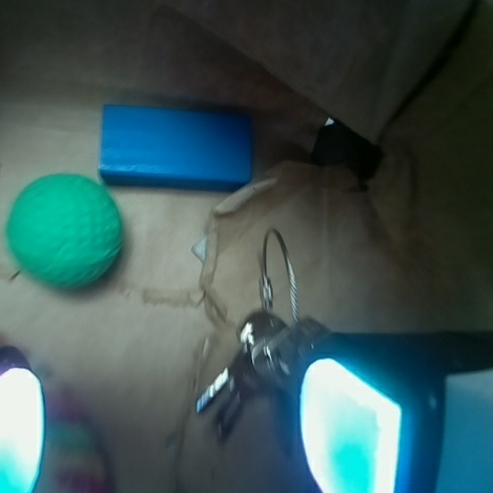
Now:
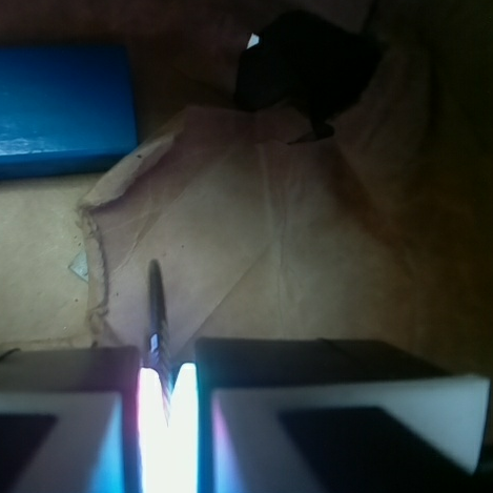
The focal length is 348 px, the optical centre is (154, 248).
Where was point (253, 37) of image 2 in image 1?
[329, 119]
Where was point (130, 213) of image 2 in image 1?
[236, 221]
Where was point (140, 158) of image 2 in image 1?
[254, 189]
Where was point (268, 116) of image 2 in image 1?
[333, 172]
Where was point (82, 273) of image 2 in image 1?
[199, 253]
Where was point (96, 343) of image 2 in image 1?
[204, 298]
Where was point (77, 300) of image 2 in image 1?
[194, 269]
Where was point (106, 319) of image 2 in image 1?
[212, 284]
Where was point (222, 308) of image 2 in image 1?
[285, 290]
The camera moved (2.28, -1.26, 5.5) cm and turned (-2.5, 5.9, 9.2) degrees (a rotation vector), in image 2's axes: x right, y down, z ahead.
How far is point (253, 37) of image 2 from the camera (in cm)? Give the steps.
Same point in image 1: (329, 119)
Lens distortion: too large to triangulate
Depth by eye ≈ 9.3 cm
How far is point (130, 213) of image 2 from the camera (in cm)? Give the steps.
Same point in image 1: (236, 221)
Lens distortion: small
With the camera's turn undone = (236, 221) rotated by (2.5, -5.9, -9.2) degrees = (193, 197)
Shift in x = 193 - 130 = 63 px
Pixels from centre = 193 - 154 = 39 px
Depth = (focal length × move right - pixels from centre × move ahead) / shift = (348 × 2.28 - 39 × 5.5) / 63 = (793.44 - 214.5) / 63 = 578.94 / 63 = 9.2 cm
